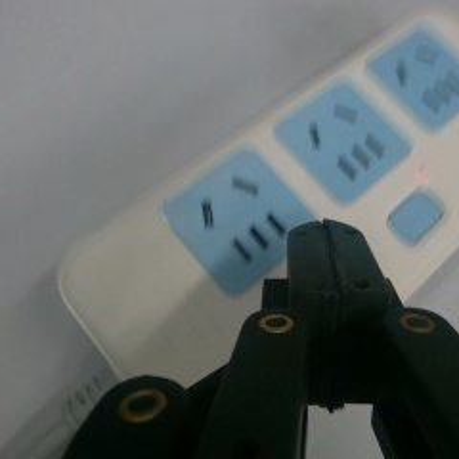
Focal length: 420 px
The real width of one of the blue switch buttons is roughly 1.2cm.
Relative to the camera, the blue switch buttons sit at a depth of 12.7cm.
